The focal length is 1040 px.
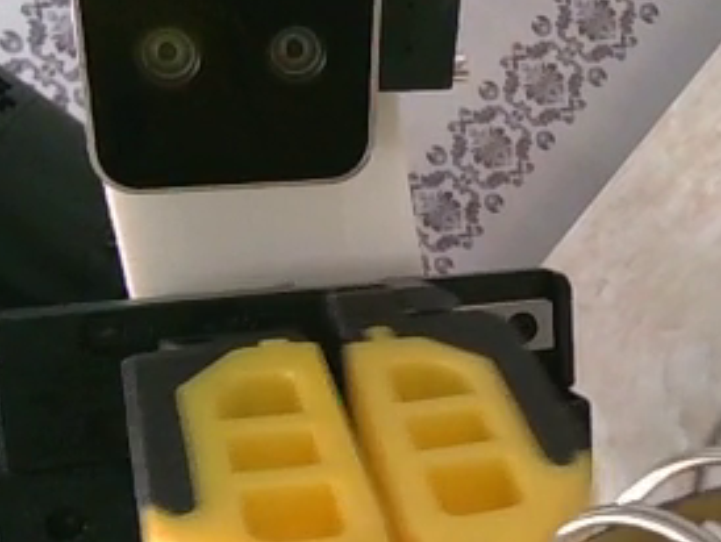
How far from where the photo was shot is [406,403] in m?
0.136

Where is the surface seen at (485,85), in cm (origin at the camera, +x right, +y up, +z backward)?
(9.2, 13.3, -75.2)

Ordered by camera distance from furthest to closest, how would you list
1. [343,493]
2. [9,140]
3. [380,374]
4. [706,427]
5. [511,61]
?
[511,61] > [706,427] > [9,140] > [380,374] > [343,493]

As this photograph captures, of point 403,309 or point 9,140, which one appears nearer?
point 403,309

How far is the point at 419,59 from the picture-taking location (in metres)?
0.167

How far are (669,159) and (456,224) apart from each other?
0.174 meters

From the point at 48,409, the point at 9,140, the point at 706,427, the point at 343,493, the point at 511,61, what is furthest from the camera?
the point at 511,61

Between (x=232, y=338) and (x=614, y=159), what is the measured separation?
65.0cm

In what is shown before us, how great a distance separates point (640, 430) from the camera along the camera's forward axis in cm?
48.2

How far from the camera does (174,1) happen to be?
147 mm

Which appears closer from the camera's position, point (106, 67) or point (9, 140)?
point (106, 67)

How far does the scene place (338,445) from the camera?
12.7 cm

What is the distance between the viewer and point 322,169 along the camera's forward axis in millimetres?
167

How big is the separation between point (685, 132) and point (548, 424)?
57.6 cm

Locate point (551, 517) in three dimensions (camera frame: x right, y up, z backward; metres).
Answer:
(0.022, -0.028, -0.116)

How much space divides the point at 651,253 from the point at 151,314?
1.556 feet

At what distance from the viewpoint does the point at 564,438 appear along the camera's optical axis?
5.13 inches

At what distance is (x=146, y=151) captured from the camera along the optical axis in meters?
0.158

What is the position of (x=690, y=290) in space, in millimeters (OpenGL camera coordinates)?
(173, -10, -528)

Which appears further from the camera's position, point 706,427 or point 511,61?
point 511,61

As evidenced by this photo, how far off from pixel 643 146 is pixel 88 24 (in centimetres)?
61.2

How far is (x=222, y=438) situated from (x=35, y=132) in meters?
0.131

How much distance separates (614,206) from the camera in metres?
0.686
